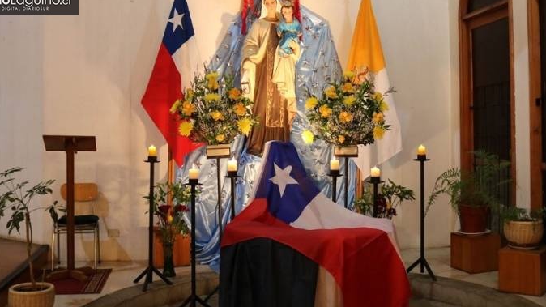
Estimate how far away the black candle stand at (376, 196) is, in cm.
452.3
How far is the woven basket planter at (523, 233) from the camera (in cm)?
450.0
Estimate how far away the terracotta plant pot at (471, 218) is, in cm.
524.2
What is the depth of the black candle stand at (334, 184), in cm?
462.9
